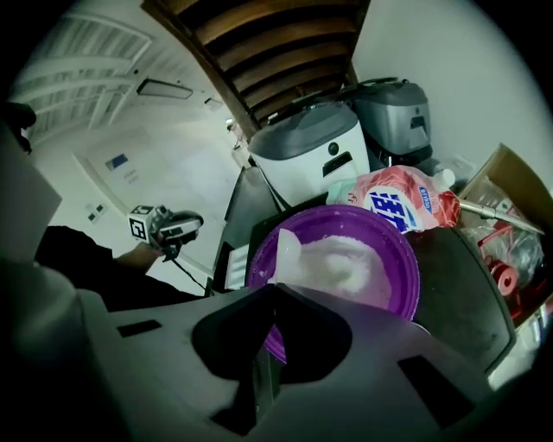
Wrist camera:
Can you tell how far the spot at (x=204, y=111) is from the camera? 276.7 cm.
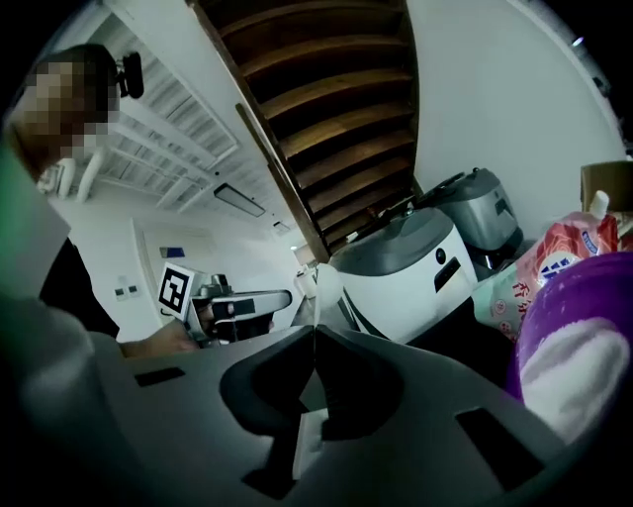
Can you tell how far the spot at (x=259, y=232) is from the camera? 358.8 cm.
